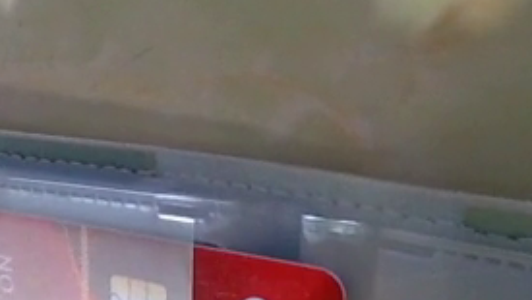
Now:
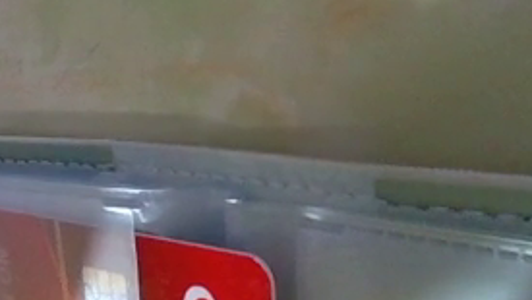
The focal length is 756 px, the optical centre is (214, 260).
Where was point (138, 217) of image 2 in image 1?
[199, 228]
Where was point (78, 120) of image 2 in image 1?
[114, 123]
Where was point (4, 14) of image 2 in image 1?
[38, 7]
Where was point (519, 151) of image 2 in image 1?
out of view
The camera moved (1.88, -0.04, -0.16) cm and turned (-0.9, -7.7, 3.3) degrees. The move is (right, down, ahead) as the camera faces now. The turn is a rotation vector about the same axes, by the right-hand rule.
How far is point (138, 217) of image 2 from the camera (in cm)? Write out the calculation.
In image 1: (199, 228)
Lens distortion: small
Without the rotation = (199, 228) rotated by (0.9, 7.7, -3.3) degrees = (299, 214)
Disparity in x = 299 - 138 = 161 px
Pixels from centre = 299 - 214 = 85 px
Depth = (focal length * move right - pixels from centre * move ahead) / disparity = (756 * 1.88 - 85 * (-0.16)) / 161 = (1421.28 - (-13.6)) / 161 = 1434.88 / 161 = 8.9 cm
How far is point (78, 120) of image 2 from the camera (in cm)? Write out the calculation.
In image 1: (114, 123)
Lens distortion: small
Without the rotation = (114, 123) rotated by (0.9, 7.7, -3.3) degrees = (208, 115)
Disparity in x = 208 - 78 = 130 px
Pixels from centre = 208 - 214 = -6 px
Depth = (focal length * move right - pixels from centre * move ahead) / disparity = (756 * 1.88 - (-6) * (-0.16)) / 130 = (1421.28 - 0.96) / 130 = 1420.32 / 130 = 10.9 cm
